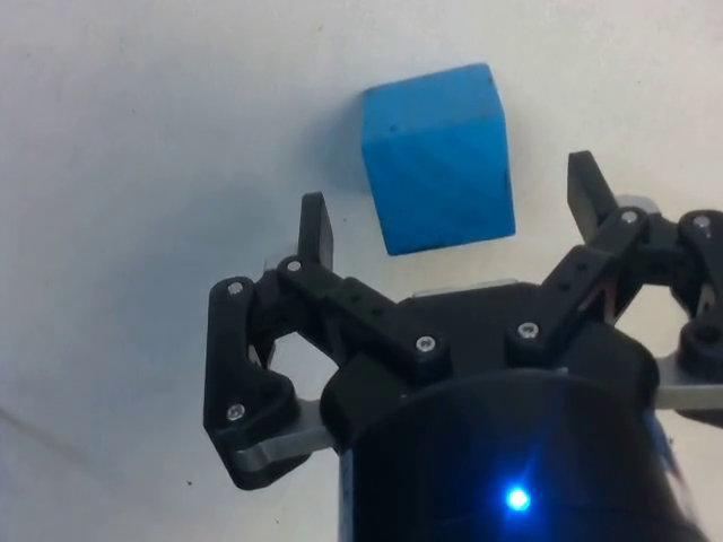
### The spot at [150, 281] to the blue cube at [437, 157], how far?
Roughly 17.3 cm

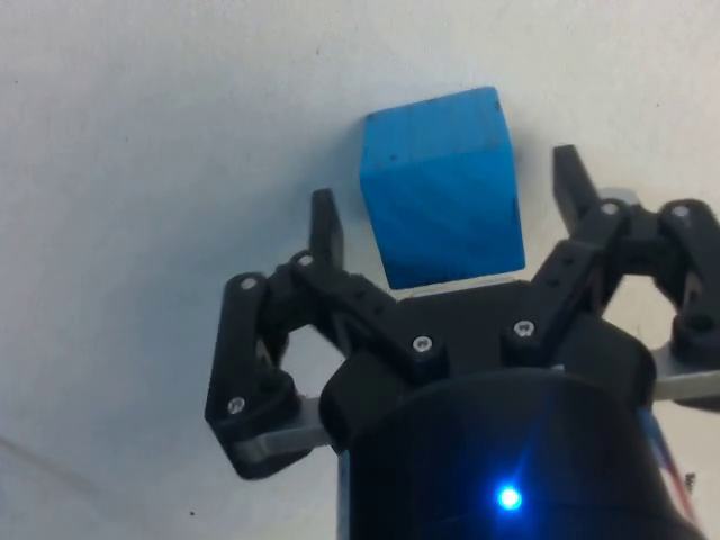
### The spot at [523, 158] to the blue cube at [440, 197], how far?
Roughly 6.5 cm

